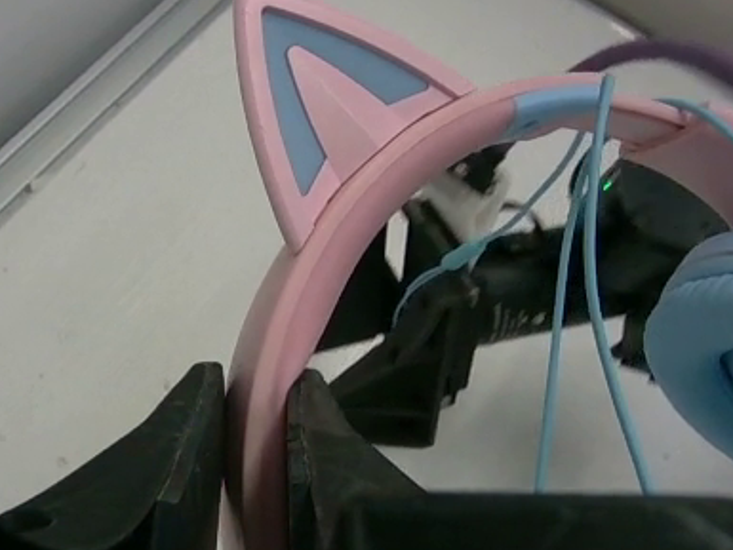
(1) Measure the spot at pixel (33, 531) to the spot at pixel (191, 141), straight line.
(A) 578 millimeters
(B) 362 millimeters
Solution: A
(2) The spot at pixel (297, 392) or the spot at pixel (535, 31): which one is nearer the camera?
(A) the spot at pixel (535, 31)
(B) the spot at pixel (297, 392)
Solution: B
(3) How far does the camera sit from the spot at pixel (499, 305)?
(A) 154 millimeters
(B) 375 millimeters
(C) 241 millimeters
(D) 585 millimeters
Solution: B
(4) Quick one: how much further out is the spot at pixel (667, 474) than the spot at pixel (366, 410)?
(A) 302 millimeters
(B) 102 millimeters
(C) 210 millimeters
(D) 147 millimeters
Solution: C
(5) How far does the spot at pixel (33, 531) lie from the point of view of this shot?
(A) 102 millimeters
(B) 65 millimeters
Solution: B
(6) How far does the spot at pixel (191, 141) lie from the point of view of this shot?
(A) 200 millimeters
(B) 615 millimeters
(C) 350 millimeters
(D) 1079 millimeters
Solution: B
